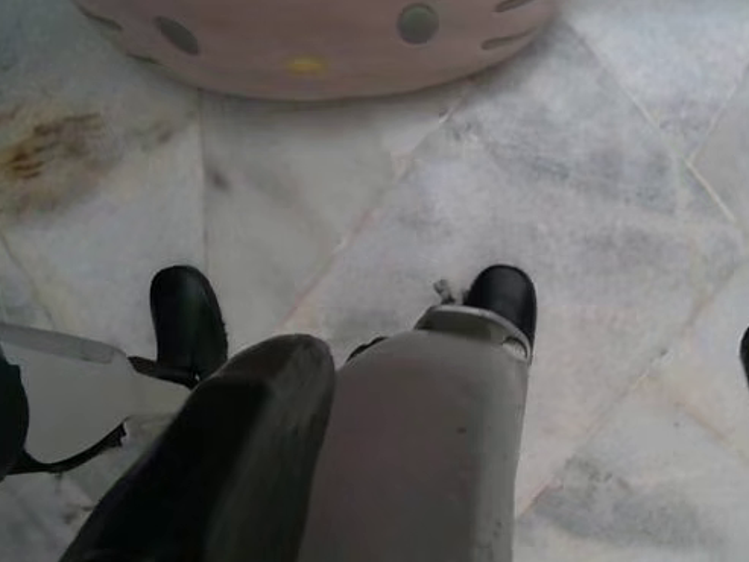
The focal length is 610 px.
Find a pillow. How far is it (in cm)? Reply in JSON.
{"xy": [312, 29], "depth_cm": 45.0}
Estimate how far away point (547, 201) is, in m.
0.599
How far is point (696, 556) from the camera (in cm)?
62.7
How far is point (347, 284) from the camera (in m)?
0.626
